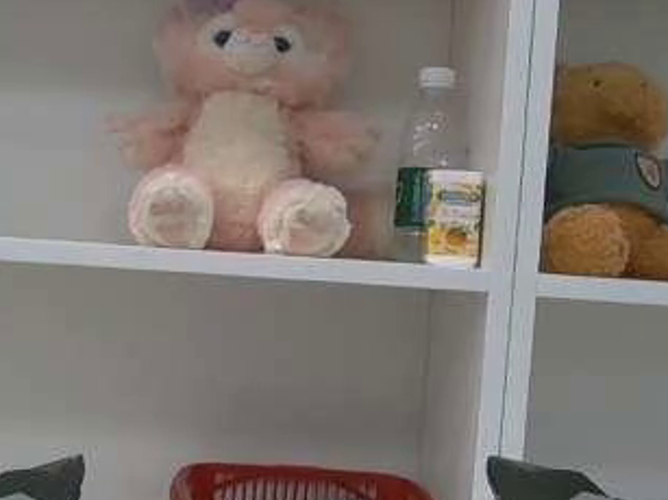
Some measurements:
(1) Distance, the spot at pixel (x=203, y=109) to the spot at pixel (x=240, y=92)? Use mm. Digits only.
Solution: 39
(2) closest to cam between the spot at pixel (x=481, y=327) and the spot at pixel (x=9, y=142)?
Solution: spot at pixel (x=481, y=327)
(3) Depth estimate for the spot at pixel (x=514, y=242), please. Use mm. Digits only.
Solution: 696
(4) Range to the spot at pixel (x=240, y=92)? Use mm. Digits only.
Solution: 795
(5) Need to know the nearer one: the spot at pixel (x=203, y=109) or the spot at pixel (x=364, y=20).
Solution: spot at pixel (x=203, y=109)
